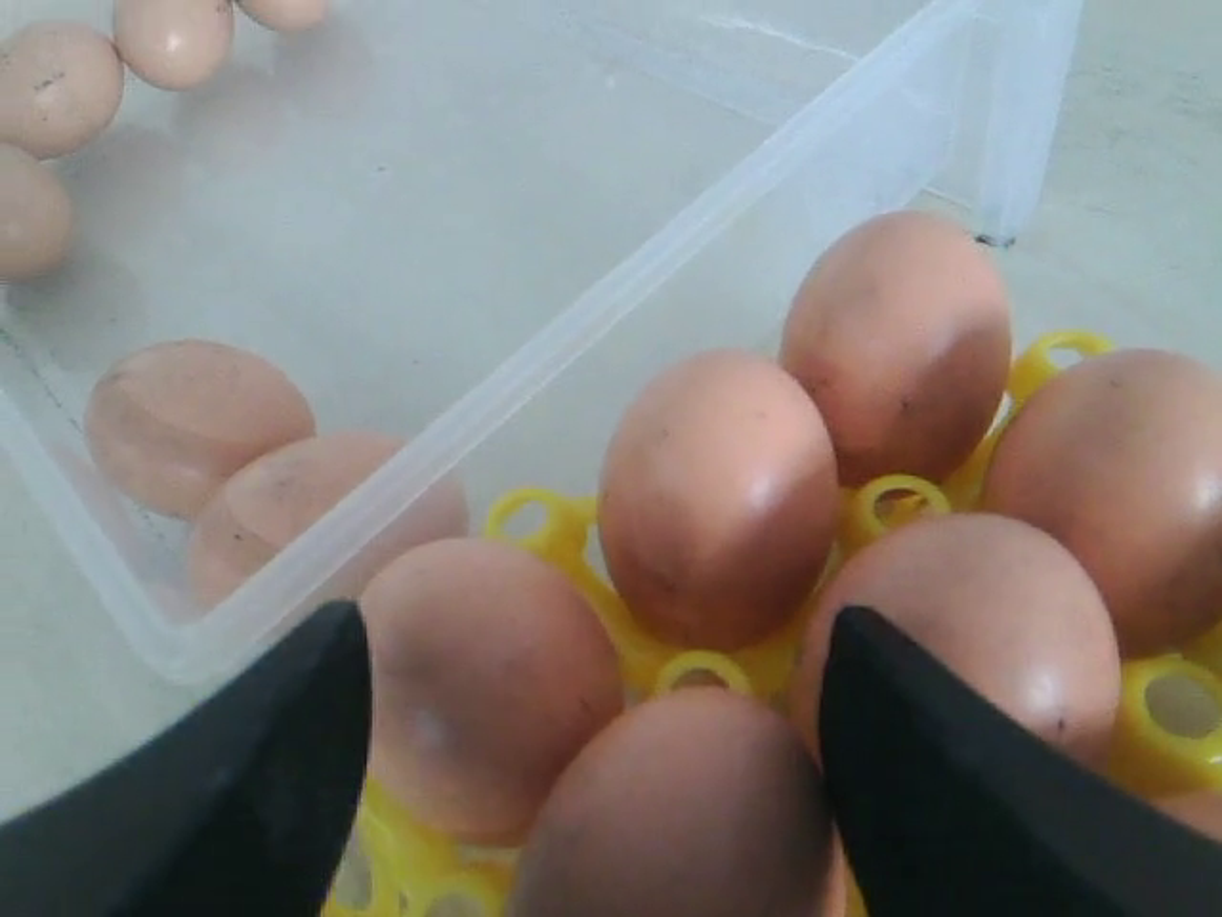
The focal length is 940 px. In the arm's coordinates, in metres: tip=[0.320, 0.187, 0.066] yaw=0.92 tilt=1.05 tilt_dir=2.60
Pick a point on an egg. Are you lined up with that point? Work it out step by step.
Egg: at (678, 803)
Going straight down, the gripper lands at: (626, 726)
Gap right in the image ≈ 0.010 m
Gap up in the image ≈ -0.019 m
Image right, in the arm's axes = (cos(yaw), sin(yaw)) = (cos(0.92), sin(0.92)) = (0.606, 0.796)
Image up, in the arm's axes = (-sin(yaw), cos(yaw)) = (-0.796, 0.606)
Move = gap right × image right + gap up × image up = 0.010 × (0.606, 0.796) + (-0.019) × (-0.796, 0.606) = (0.021, -0.004) m
New position = tip + move = (0.320, 0.187) + (0.021, -0.004) = (0.341, 0.183) m
Length of the move = √(0.021² + (-0.004)²) = 0.021 m
Lined up (within 0.02 m)? 0.021 ≥ 0.02, so no
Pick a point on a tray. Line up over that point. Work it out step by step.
Tray: at (877, 503)
Going straight down, the gripper lands at: (626, 726)
Gap right in the image ≈ 0.043 m
Gap up in the image ≈ 0.041 m
Image right, in the arm's axes = (cos(yaw), sin(yaw)) = (cos(0.92), sin(0.92)) = (0.606, 0.796)
Image up, in the arm's axes = (-sin(yaw), cos(yaw)) = (-0.796, 0.606)
Move = gap right × image right + gap up × image up = 0.043 × (0.606, 0.796) + 0.041 × (-0.796, 0.606) = (-0.007, 0.059) m
New position = tip + move = (0.320, 0.187) + (-0.007, 0.059) = (0.313, 0.246) m
Length of the move = √((-0.007)² + 0.059²) = 0.059 m
Lined up before moving (within 0.02 m)? 0.059 ≥ 0.02, so no
